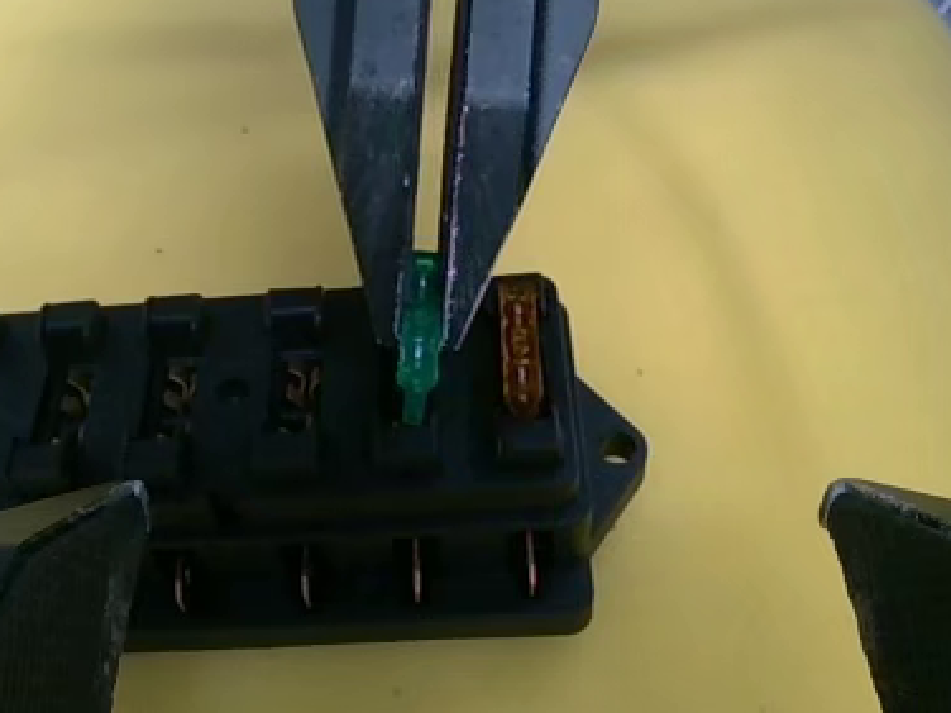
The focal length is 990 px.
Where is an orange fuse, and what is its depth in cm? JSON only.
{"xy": [519, 350], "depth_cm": 13.2}
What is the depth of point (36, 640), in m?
0.07
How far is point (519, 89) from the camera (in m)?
0.12
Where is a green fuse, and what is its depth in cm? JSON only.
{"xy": [416, 360], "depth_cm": 12.4}
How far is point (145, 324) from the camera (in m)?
0.14
